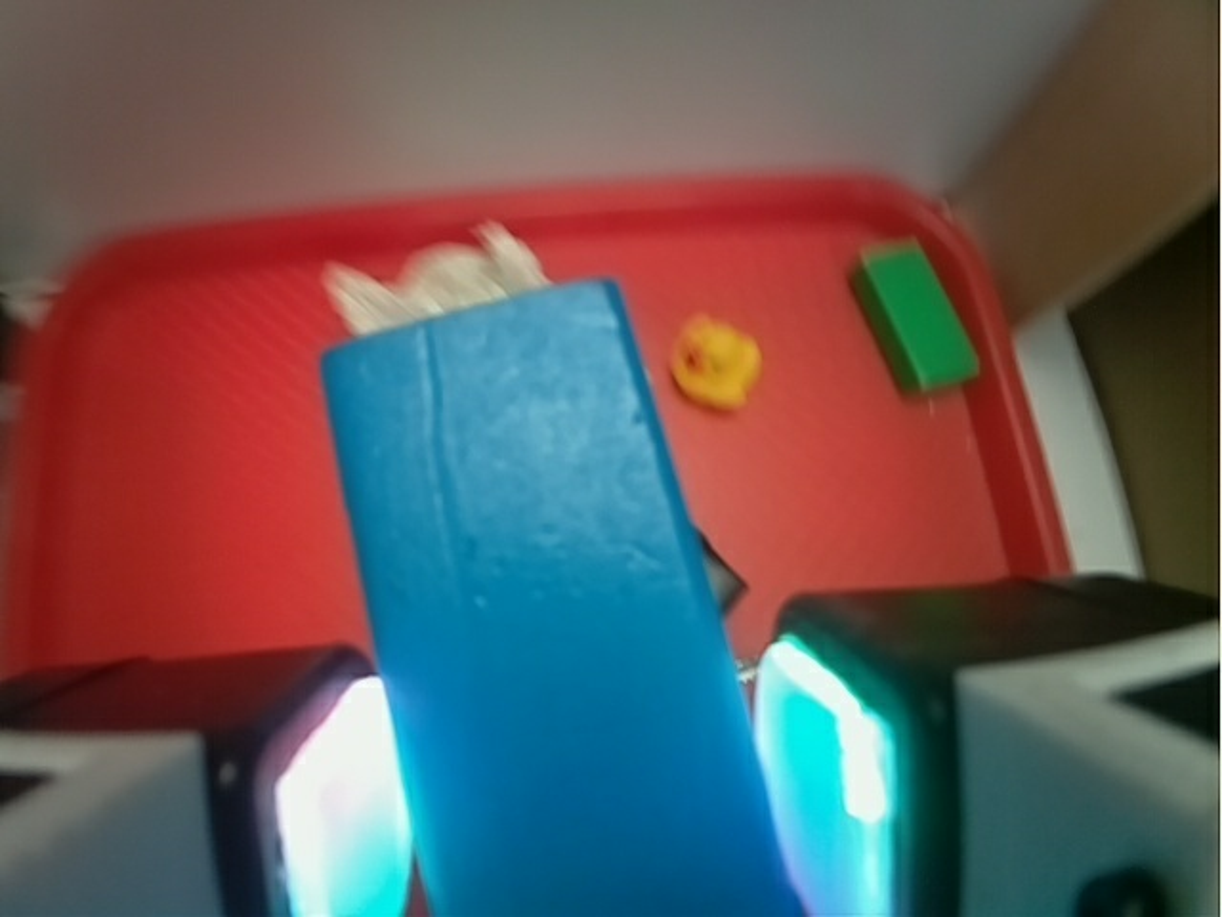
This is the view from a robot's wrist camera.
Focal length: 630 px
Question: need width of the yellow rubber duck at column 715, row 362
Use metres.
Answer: about 0.036 m

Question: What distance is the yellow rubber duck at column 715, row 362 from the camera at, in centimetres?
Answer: about 26.2 cm

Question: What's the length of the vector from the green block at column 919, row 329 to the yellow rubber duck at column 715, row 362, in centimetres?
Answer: about 9.0 cm

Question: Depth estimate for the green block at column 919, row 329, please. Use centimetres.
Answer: about 26.3 cm

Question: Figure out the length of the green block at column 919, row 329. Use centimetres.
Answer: about 6.7 cm

